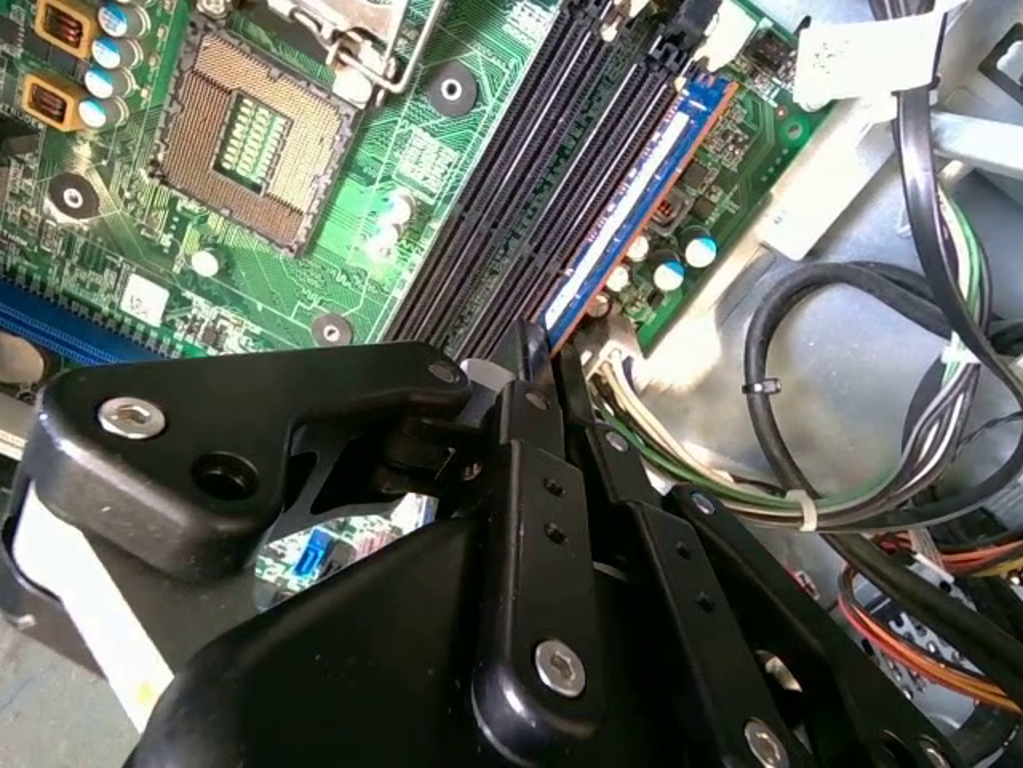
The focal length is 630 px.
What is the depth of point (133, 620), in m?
0.061
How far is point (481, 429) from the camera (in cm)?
11.3
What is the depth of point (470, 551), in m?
0.083
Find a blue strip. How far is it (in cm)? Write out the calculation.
Position in the image: (34, 319)
Edges: (63, 355), (80, 317)
Span in the image = sqrt((80 - 63)**2 + (355 - 317)**2) = 42 px
Real span ~ 1.2 cm
Distance from the camera = focal length * real span / span in the image = 630 * 1.2 / 42 = 18.0 cm
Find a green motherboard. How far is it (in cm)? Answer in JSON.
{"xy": [221, 228], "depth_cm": 17.0}
